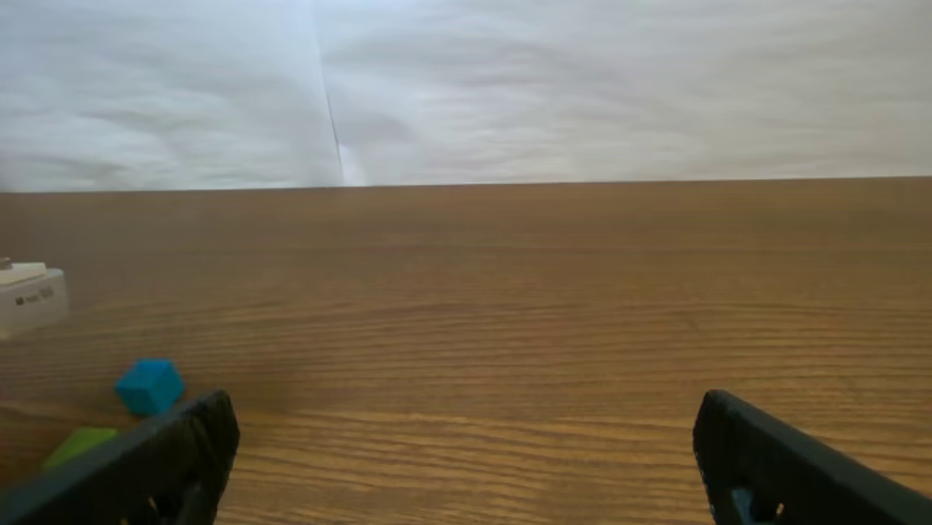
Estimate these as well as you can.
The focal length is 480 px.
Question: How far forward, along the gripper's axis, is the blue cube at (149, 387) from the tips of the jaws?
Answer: 16.5cm

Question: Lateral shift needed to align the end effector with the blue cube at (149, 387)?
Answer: 21.5cm left

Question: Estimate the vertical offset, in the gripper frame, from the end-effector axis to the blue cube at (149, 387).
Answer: 14.8cm down

